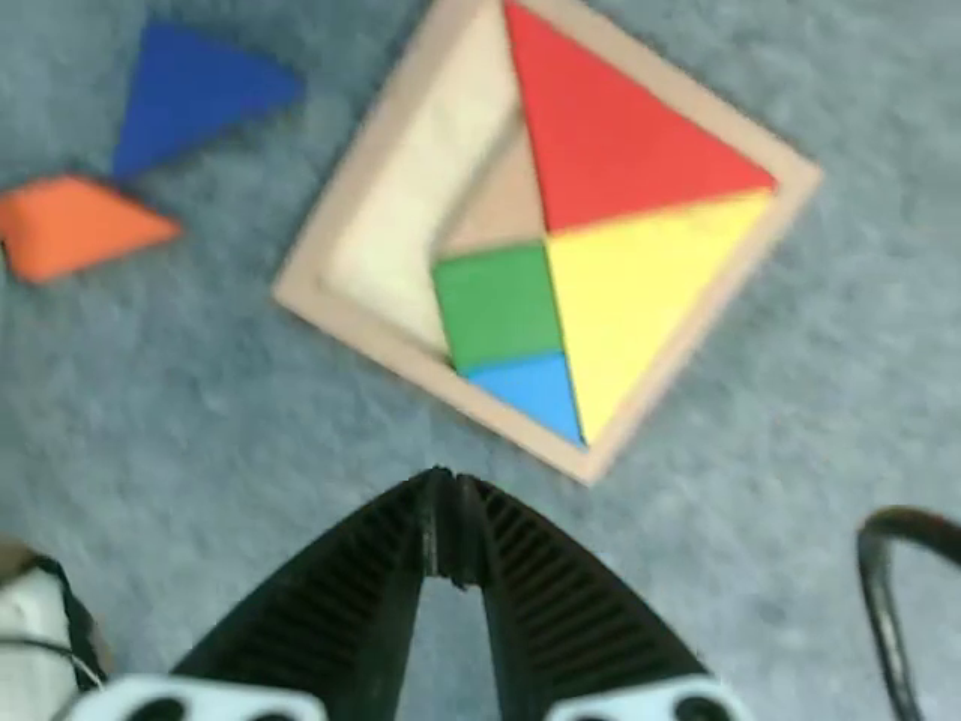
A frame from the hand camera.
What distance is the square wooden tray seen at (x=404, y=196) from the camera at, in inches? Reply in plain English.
From where the picture was taken, the square wooden tray seen at (x=404, y=196) is about 8.1 in away.
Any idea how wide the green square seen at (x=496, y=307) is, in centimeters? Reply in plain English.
To fit around the green square seen at (x=496, y=307), the fingers should spread 3.4 cm.
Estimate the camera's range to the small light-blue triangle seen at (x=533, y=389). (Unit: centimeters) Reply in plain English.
Measured from the camera, the small light-blue triangle seen at (x=533, y=389) is 21.7 cm away.
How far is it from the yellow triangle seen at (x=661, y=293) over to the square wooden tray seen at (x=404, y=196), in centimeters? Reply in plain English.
In the real scene, the yellow triangle seen at (x=661, y=293) and the square wooden tray seen at (x=404, y=196) are separated by 8.4 cm, point to point.
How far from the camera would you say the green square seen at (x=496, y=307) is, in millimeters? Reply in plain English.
Looking through the camera, the green square seen at (x=496, y=307) is about 209 mm away.
